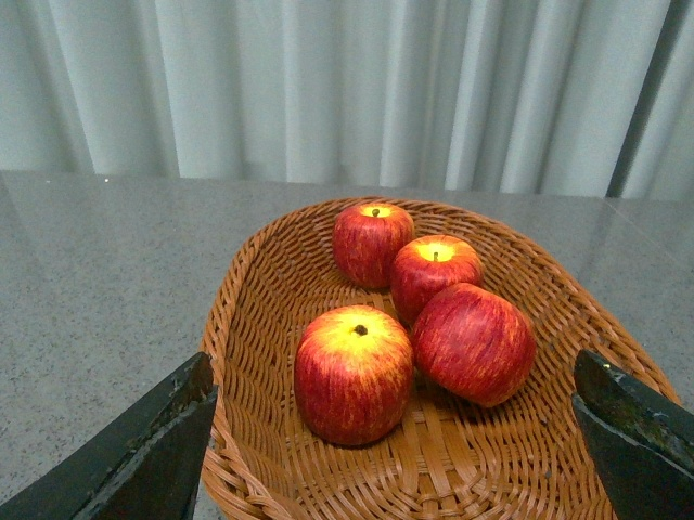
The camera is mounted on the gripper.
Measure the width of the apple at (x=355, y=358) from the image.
Around 6.4 cm across.
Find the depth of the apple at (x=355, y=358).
It's 22.1 cm away.
